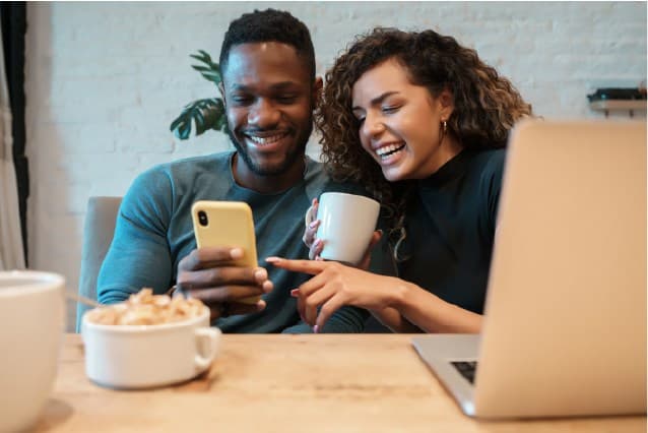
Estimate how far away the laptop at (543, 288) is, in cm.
35.5
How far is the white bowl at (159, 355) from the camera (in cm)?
46.6
